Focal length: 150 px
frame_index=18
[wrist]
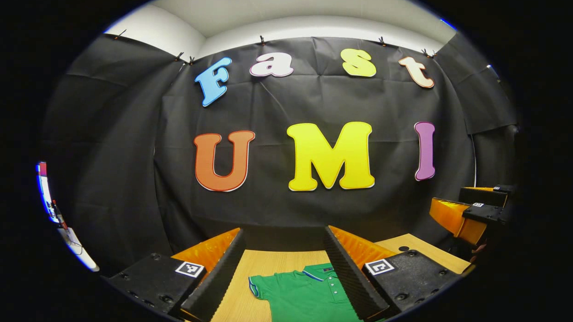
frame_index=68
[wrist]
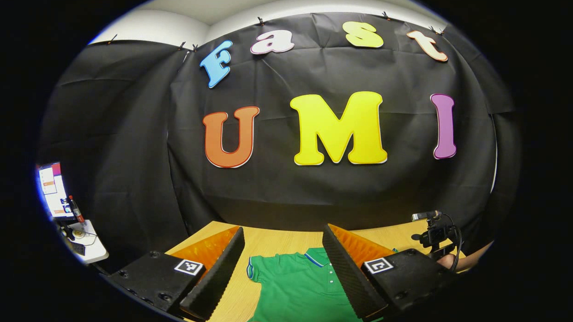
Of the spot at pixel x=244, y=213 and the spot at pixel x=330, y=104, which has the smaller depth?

spot at pixel x=330, y=104

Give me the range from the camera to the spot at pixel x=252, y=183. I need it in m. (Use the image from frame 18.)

0.541

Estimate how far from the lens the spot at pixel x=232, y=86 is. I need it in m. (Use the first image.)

0.571

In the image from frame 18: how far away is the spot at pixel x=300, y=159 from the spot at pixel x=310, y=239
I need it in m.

0.363

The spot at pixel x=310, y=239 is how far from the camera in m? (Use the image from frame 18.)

0.511

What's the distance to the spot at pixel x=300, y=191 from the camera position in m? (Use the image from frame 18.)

0.517

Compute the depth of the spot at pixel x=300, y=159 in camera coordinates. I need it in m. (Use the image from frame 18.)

0.519

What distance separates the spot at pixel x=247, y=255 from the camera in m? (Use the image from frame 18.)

0.461

